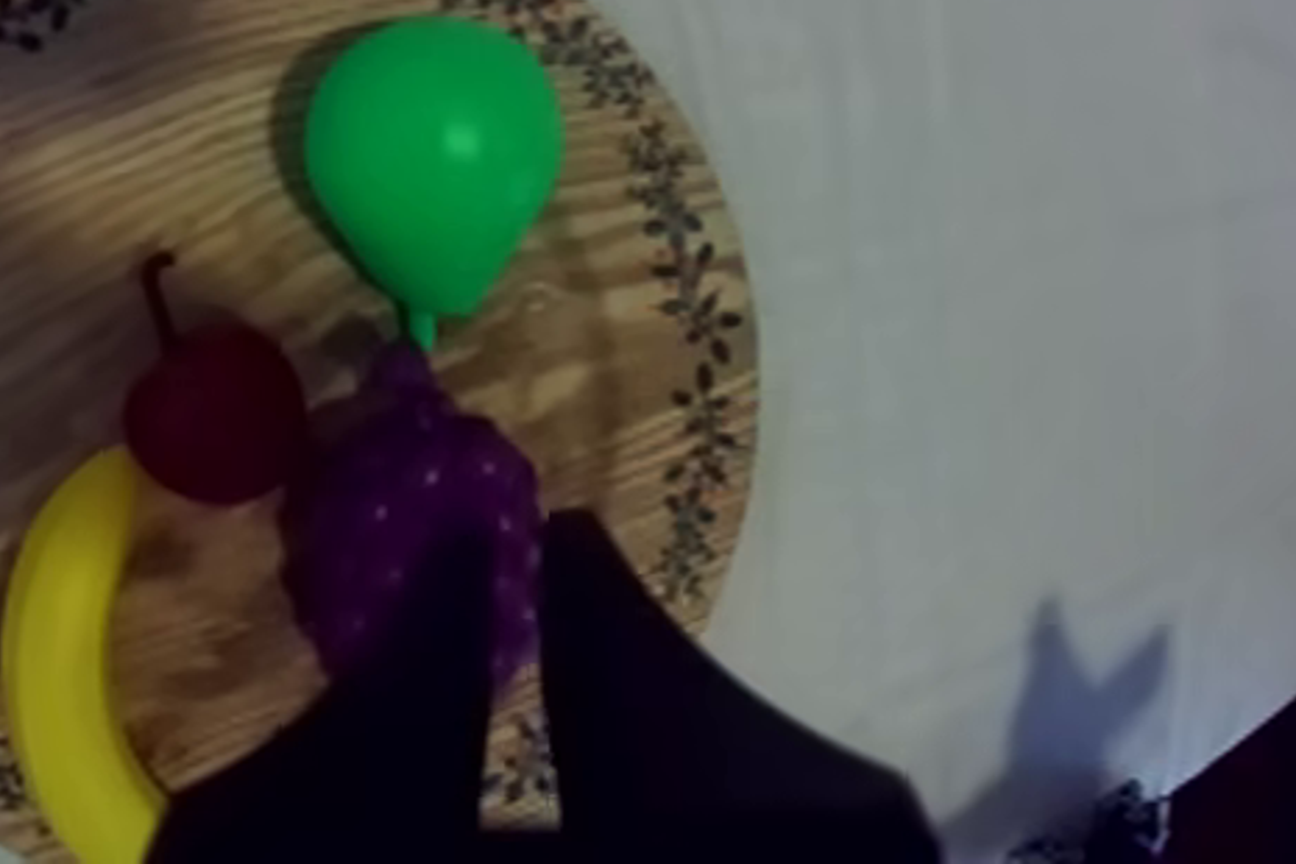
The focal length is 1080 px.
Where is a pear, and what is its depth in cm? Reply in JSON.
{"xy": [436, 146], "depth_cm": 27.5}
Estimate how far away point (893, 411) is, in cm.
40.2
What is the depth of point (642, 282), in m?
0.35
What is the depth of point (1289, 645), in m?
0.55
